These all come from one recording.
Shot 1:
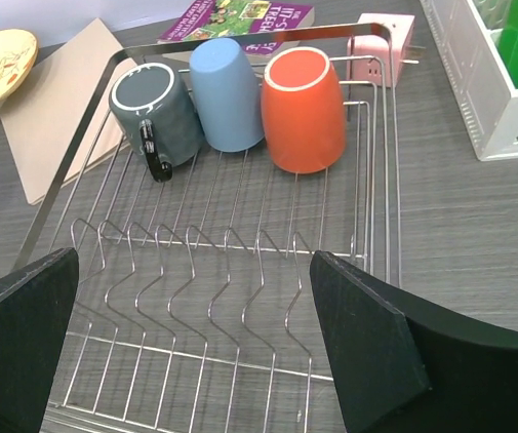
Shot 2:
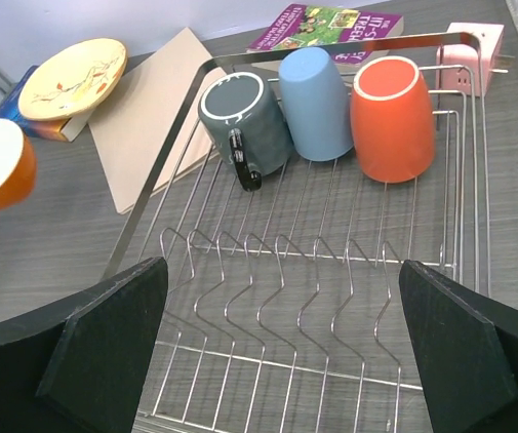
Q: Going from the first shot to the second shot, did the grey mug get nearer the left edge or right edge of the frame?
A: right edge
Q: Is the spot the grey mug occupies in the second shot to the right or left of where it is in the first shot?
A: right
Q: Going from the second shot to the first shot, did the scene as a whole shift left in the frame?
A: yes
